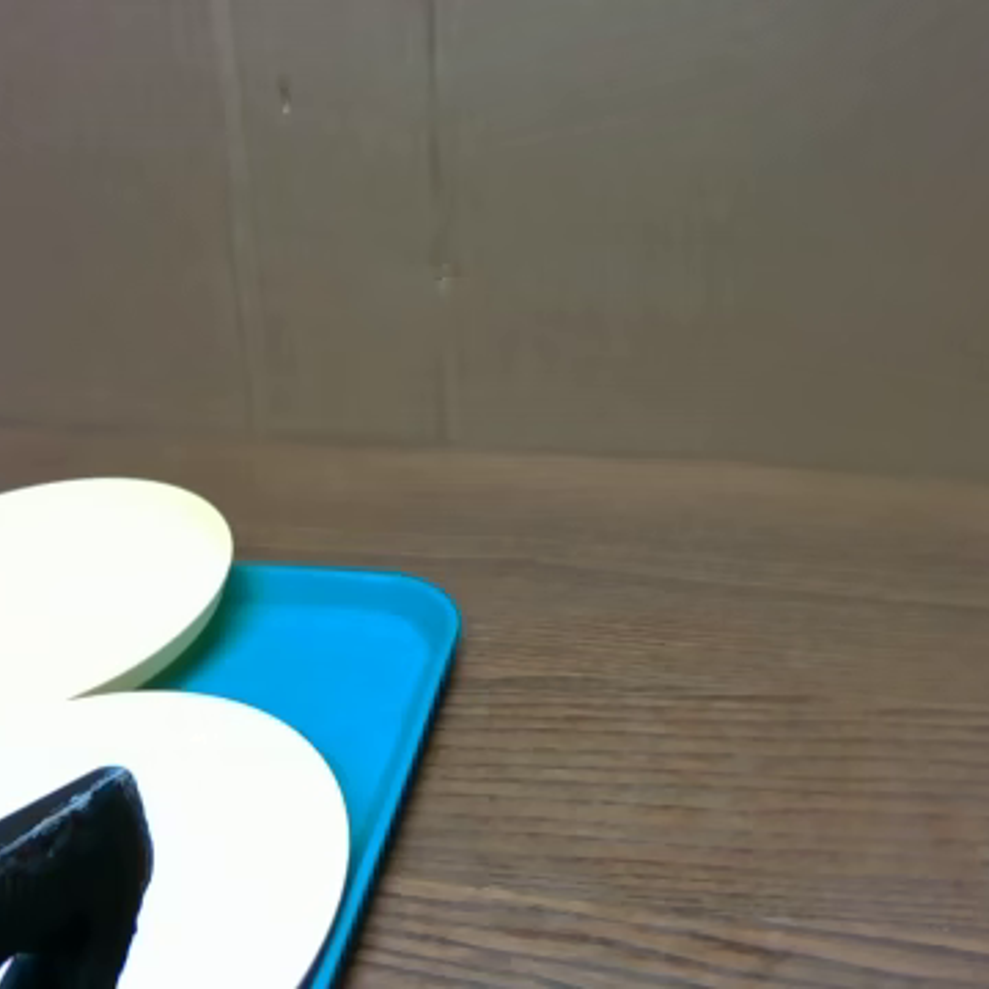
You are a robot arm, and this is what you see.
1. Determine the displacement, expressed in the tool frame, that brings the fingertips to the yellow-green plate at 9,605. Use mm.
278 millimeters to the left, 162 millimeters down and 300 millimeters forward
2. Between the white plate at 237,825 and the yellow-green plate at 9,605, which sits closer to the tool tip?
The white plate
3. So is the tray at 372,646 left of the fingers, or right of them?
Left
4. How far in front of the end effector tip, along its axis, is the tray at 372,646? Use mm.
281 millimeters
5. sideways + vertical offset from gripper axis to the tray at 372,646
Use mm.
95 millimeters to the left and 171 millimeters down
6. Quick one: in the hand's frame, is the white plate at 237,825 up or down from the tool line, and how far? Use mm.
166 millimeters down
